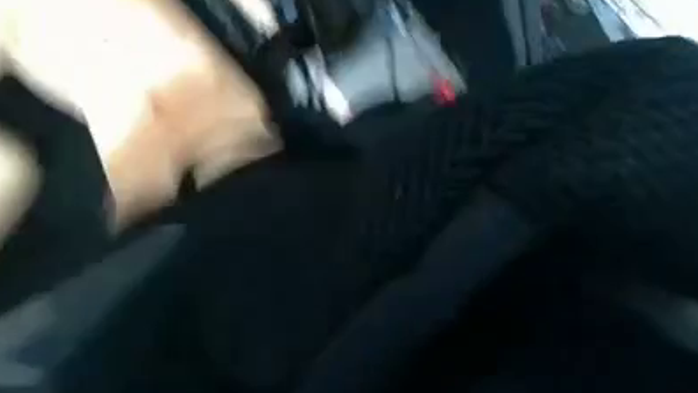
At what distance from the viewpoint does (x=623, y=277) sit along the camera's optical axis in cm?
8.6

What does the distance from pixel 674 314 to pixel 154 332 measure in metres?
0.072

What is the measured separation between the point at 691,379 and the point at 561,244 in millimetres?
28

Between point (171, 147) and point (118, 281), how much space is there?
1.192 ft

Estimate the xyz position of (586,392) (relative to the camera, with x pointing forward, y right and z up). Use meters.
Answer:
(0.088, 0.034, -0.028)

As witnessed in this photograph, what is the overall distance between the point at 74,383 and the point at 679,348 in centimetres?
6.8

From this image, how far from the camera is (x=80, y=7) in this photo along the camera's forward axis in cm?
40.5

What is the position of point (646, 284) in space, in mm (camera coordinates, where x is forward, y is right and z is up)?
(86, 42, -12)

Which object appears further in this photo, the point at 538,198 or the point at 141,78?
the point at 141,78

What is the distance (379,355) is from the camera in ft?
0.312

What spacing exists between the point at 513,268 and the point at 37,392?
6.9 cm

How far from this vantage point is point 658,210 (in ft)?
0.293

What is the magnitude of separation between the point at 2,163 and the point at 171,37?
23.4 cm

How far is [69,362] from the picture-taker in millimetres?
60

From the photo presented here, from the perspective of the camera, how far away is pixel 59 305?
0.229 ft

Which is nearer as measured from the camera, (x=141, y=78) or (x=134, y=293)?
(x=134, y=293)

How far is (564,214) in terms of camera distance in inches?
3.61

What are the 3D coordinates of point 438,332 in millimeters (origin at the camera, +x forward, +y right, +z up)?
(94, 14, -21)

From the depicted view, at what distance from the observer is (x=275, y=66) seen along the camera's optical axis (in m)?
0.606

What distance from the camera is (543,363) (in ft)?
0.308
